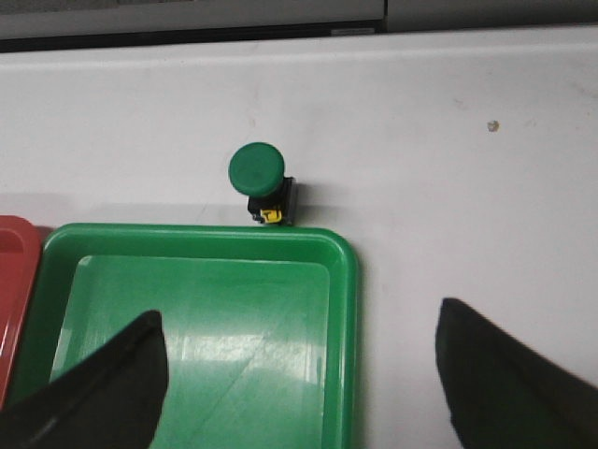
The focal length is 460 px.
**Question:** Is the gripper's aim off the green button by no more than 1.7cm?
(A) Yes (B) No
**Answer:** (B)

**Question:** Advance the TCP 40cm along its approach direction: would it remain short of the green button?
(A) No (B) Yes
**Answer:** (A)

